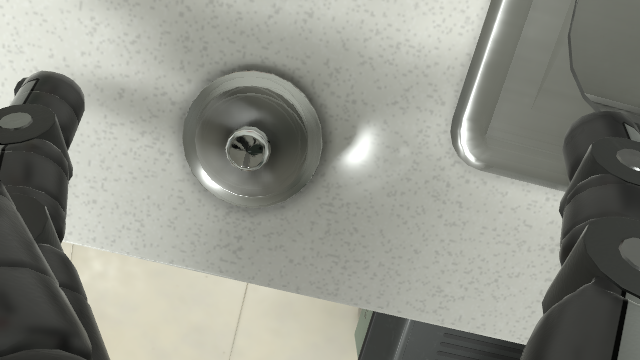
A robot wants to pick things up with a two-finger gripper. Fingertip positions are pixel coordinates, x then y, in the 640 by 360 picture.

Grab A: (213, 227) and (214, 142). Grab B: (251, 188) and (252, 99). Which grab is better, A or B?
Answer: B

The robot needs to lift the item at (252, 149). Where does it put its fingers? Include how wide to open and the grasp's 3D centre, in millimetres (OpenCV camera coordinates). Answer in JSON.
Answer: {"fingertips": [[209, 123], [290, 164]], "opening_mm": 42, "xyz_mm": [-33, -17, 228]}

